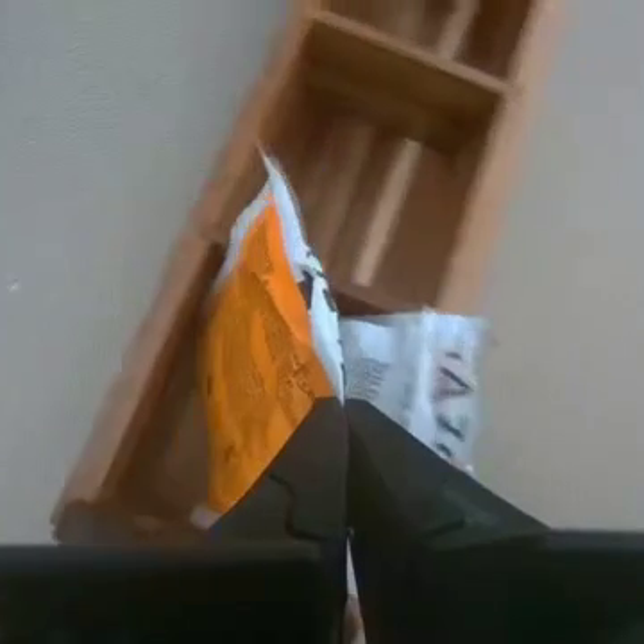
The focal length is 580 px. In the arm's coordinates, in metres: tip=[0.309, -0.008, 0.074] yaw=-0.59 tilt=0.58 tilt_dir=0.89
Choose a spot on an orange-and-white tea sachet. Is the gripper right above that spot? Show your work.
Orange-and-white tea sachet: at (256, 358)
Spot straight below the gripper: (303, 436)
Offset right in the picture ≈ -0.016 m
Offset up in the picture ≈ 0.015 m
Picture right, in the arm's axes = (cos(yaw), sin(yaw)) = (cos(-0.59), sin(-0.59)) = (0.831, -0.556)
Picture up, in the arm's axes = (-sin(yaw), cos(yaw)) = (0.556, 0.831)
Move = offset right × picture right + offset up × picture up = -0.016 × (0.831, -0.556) + 0.015 × (0.556, 0.831) = (-0.005, 0.021) m
Target = tip + move = (0.309, -0.008) + (-0.005, 0.021) = (0.304, 0.013) m
Distance to move = √((-0.005)² + 0.021²) = 0.022 m
Lined up (within 0.02 m)? 0.022 ≥ 0.02, so no
